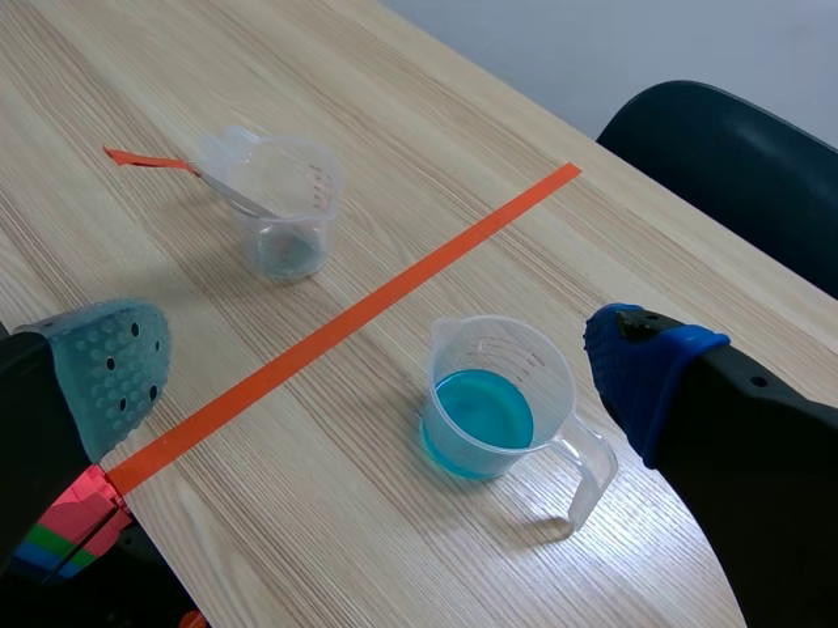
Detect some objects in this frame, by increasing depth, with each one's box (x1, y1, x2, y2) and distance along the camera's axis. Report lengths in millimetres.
1. orange tape strip: [107, 164, 580, 495]; 344 mm
2. clear plastic measuring cup: [423, 315, 617, 530]; 383 mm
3. clear plastic measuring cup: [199, 127, 343, 280]; 440 mm
4. dark green chair: [597, 81, 838, 298]; 575 mm

